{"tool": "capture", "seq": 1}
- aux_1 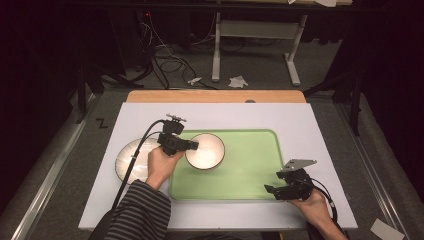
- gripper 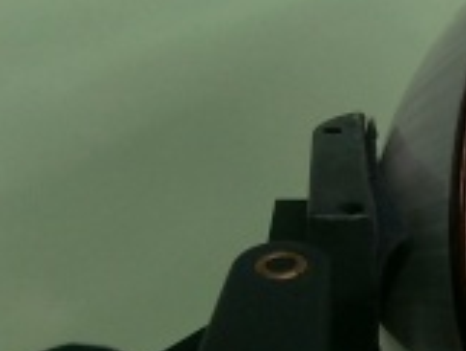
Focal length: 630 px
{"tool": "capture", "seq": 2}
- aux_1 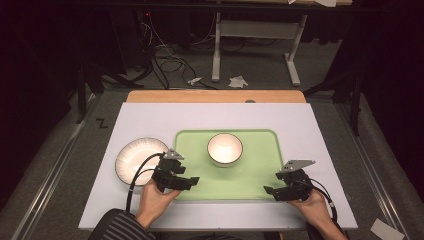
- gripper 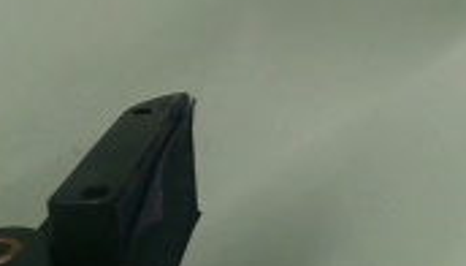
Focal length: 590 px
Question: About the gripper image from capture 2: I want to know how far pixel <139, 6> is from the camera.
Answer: 17.0 centimeters.

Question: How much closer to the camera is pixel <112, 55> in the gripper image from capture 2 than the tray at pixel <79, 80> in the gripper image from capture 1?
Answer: 2.8 centimeters.

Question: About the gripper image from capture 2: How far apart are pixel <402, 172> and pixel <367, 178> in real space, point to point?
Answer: 1.1 centimeters.

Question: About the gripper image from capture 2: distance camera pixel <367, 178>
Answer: 16.1 centimeters.

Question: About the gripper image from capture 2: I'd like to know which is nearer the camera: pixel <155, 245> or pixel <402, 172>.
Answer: Pixel <155, 245>.

